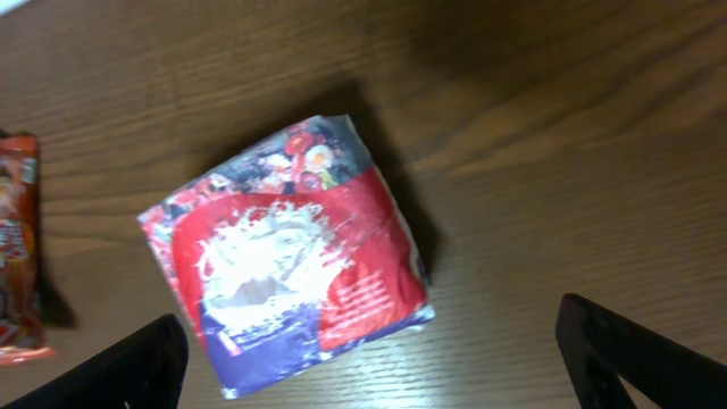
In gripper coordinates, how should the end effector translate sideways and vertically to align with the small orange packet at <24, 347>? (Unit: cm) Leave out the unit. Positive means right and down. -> [-23.5, 12.6]
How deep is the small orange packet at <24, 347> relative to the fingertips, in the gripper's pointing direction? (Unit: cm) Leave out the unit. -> 11.7
